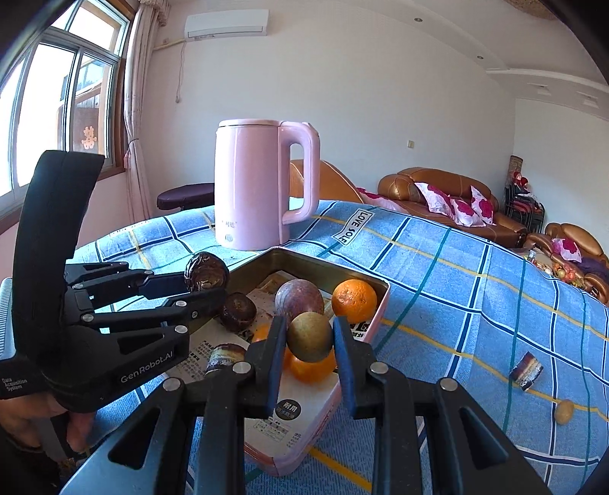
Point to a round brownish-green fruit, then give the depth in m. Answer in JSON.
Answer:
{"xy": [309, 337], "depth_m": 0.109}

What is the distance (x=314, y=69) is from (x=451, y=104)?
1869mm

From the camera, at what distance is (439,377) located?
16.7 cm

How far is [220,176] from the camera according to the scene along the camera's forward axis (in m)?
0.349

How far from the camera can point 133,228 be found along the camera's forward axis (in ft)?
1.179

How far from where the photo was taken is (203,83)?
154.3 centimetres

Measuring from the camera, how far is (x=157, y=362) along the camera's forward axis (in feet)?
0.278

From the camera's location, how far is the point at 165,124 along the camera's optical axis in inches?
63.85

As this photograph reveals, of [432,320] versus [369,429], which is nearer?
[369,429]

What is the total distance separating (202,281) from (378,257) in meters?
0.263

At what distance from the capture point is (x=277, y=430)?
131 millimetres

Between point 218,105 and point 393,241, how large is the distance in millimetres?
2165

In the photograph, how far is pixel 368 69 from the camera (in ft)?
5.861

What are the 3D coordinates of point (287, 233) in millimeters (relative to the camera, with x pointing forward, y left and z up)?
(411, 34, 51)

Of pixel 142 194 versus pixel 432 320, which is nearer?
pixel 432 320

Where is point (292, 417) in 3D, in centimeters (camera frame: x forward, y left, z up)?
(14.1, 1.1, -11.1)

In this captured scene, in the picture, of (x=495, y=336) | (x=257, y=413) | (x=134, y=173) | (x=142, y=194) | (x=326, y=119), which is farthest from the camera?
(x=326, y=119)

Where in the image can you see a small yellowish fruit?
[564,411]

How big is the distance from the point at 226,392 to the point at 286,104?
2.355 meters
